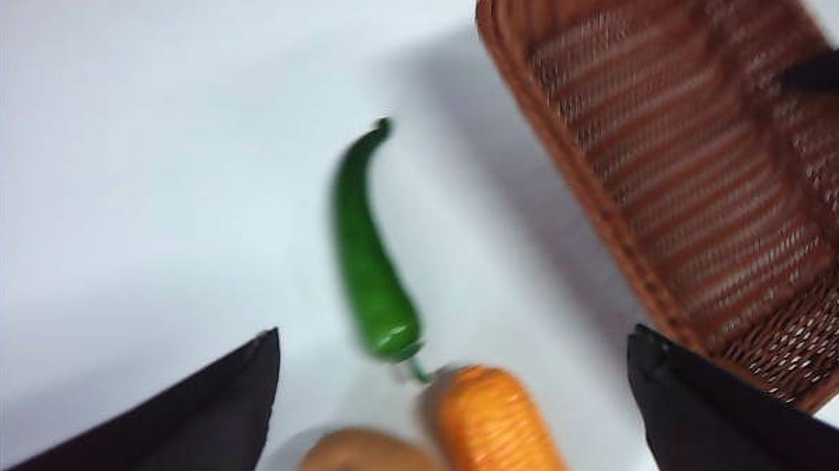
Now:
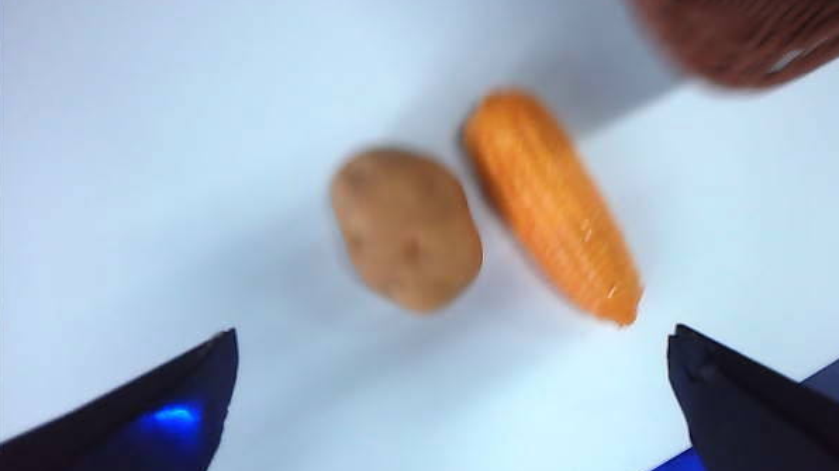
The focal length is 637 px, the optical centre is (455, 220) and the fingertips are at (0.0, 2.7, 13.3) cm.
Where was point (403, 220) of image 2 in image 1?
out of view
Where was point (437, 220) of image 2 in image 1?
out of view
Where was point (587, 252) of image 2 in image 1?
out of view
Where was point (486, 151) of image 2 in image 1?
[471, 440]
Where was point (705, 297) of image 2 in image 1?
out of view
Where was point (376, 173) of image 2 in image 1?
[366, 466]
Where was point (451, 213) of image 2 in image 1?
out of view
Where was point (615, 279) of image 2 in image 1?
out of view
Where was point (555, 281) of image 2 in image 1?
out of view
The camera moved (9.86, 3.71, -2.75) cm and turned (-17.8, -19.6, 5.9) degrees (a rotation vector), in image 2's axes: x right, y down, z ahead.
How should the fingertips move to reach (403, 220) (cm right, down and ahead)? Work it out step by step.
Same point in image 1: out of view, so can't triangulate
Estimated depth ≈ 28.6 cm
Right of the camera = (x - centre x) * depth / focal length = (403 - 455) * 28.6 / 637 = -2.3 cm
Down from the camera = (y - centre y) * depth / focal length = (220 - 220) * 28.6 / 637 = 0.0 cm
Offset = (right, down, depth) - fingertips = (-2.3, 0.0, 28.6) - (0.0, 2.7, 13.3) = (-2.3, -2.7, 15.3) cm
Between the fingers? no
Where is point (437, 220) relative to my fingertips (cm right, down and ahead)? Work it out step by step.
Same point in image 1: out of view, so can't triangulate
Estimated depth ≈ 28.8 cm
Right of the camera = (x - centre x) * depth / focal length = (437 - 455) * 28.8 / 637 = -0.8 cm
Down from the camera = (y - centre y) * depth / focal length = (220 - 220) * 28.8 / 637 = 0.0 cm
Offset = (right, down, depth) - fingertips = (-0.8, 0.0, 28.8) - (0.0, 2.7, 13.3) = (-0.8, -2.7, 15.5) cm
Between the fingers? no
